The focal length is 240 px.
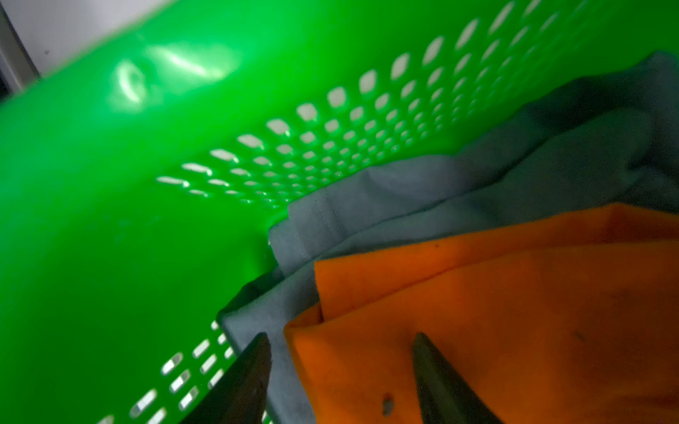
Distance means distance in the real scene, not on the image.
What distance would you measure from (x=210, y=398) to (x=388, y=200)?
0.101 metres

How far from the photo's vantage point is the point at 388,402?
90 millimetres

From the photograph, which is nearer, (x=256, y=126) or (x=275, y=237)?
(x=256, y=126)

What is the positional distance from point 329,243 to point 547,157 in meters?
0.111

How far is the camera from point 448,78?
0.092 metres

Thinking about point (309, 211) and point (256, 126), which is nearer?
point (256, 126)

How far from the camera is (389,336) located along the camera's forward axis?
9.2 cm

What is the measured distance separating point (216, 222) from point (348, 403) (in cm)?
9.1

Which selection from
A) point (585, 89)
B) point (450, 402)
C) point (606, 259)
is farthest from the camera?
point (585, 89)

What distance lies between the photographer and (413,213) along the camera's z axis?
0.119 metres

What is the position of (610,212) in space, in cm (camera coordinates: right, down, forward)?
(11.2, 0.1, 9.8)

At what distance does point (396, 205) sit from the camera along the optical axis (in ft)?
0.410

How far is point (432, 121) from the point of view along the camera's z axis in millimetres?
116

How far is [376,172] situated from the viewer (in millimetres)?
126

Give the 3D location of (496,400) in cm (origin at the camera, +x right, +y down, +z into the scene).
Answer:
(5.9, 6.6, 8.8)

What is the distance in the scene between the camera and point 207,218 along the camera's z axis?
0.104m

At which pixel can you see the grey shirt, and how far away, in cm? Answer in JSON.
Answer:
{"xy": [404, 191], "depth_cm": 12.5}
